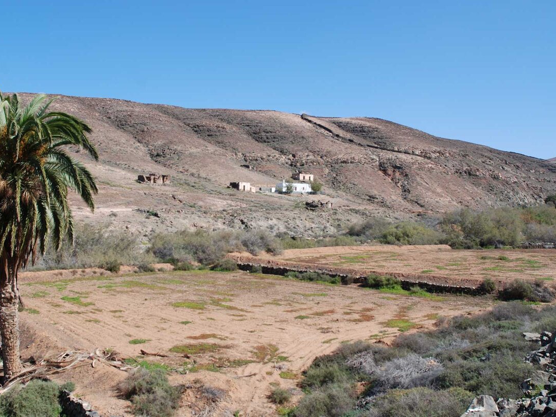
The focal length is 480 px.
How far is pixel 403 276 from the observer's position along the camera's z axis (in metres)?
27.9

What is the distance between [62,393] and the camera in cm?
965

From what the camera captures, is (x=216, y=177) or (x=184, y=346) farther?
(x=216, y=177)

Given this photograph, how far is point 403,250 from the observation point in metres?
47.6

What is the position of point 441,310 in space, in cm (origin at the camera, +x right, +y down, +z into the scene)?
(685, 428, 2055)

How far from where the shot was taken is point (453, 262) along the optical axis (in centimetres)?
3874

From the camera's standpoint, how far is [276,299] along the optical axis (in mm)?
23440

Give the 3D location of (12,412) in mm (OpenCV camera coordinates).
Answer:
(-5137, 3954, 8984)

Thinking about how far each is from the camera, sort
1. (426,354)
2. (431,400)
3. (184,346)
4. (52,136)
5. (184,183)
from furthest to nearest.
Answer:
(184,183)
(184,346)
(426,354)
(52,136)
(431,400)

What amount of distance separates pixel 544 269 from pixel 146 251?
28.2 metres

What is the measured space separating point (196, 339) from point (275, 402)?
549 centimetres

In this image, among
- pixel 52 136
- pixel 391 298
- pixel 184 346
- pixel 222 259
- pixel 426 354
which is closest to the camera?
pixel 52 136

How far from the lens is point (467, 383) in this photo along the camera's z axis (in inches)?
328

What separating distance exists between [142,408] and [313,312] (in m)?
11.6

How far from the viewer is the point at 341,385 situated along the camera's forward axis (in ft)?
33.2

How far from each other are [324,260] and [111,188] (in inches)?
1068

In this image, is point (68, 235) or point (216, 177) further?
point (216, 177)

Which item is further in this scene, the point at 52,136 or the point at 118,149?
the point at 118,149

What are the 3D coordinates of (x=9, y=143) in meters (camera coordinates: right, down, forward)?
(-5.47, -1.31, 9.44)

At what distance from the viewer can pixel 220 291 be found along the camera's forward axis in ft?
83.3

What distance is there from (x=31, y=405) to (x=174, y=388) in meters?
2.75

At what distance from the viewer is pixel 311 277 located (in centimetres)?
3061

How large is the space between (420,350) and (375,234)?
42605mm
